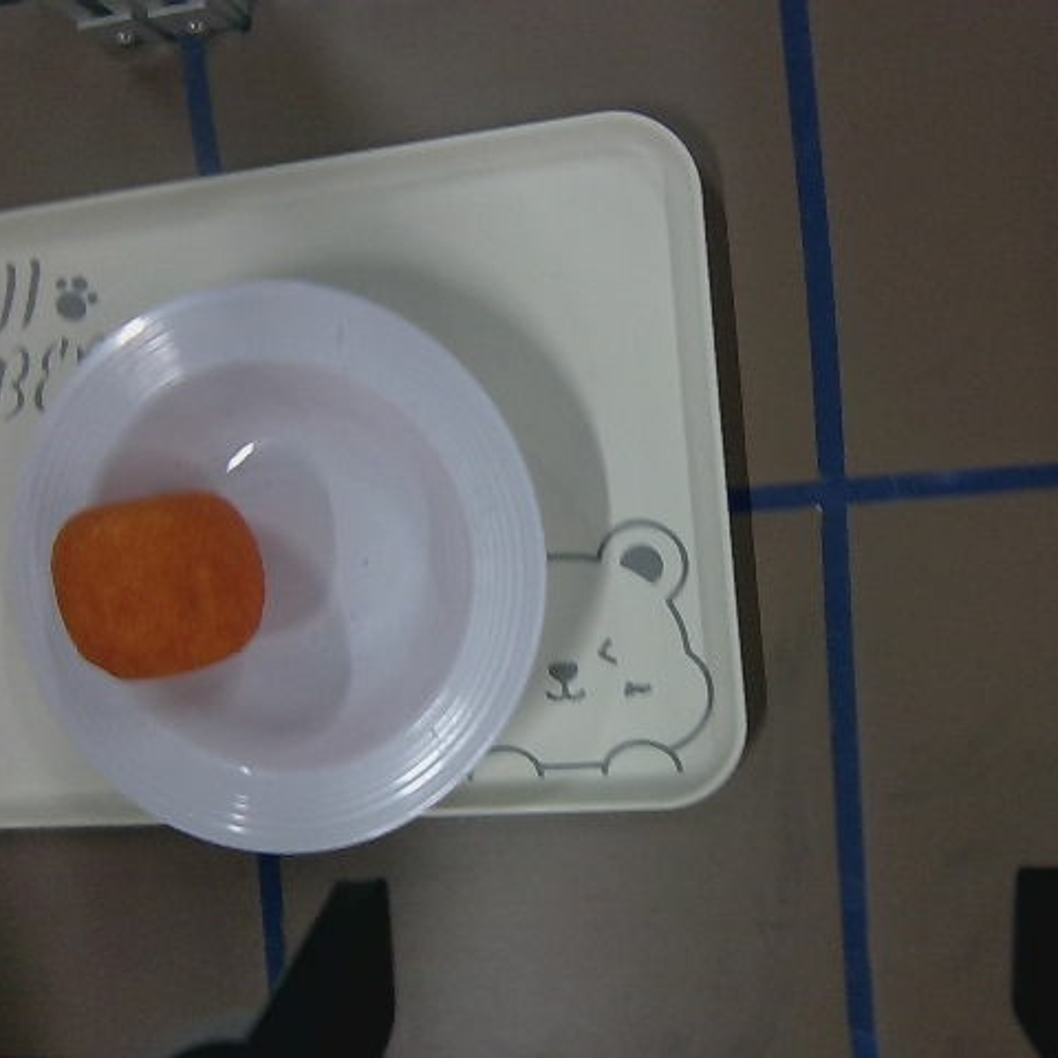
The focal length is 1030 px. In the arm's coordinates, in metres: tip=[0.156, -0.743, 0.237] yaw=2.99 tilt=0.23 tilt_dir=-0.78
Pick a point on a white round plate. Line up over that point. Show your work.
White round plate: at (285, 397)
Going straight down, the gripper lands at: (771, 690)
Offset right in the picture ≈ -0.188 m
Offset up in the picture ≈ 0.120 m
Picture right, in the arm's axes = (cos(yaw), sin(yaw)) = (cos(2.99), sin(2.99)) = (-0.989, 0.151)
Picture up, in the arm's axes = (-sin(yaw), cos(yaw)) = (-0.151, -0.989)
Move = offset right × picture right + offset up × picture up = -0.188 × (-0.989, 0.151) + 0.120 × (-0.151, -0.989) = (0.168, -0.147) m
Goal = tip + move = (0.156, -0.743) + (0.168, -0.147) = (0.324, -0.890) m
Distance to move = √(0.168² + (-0.147)²) = 0.223 m
Already lined up (within 0.02 m)? 0.223 ≥ 0.02, so no
